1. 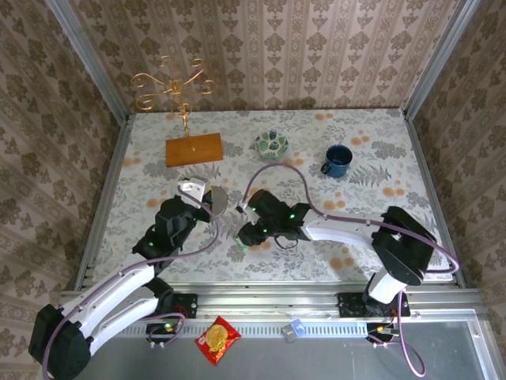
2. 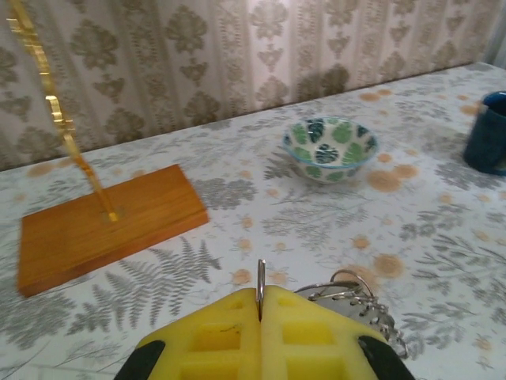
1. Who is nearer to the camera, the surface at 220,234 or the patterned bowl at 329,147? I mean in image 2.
the surface at 220,234
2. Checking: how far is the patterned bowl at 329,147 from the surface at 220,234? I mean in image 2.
8.4 in
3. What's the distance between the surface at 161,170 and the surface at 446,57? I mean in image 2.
27.0 in
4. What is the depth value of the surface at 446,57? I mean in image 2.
27.6 in
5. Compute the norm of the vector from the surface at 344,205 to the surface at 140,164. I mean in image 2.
12.6 in
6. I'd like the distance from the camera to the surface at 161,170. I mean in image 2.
17.6 in
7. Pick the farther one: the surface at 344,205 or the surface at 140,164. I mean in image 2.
the surface at 140,164
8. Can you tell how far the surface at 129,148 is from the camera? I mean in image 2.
21.0 in
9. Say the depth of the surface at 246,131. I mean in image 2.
21.6 in
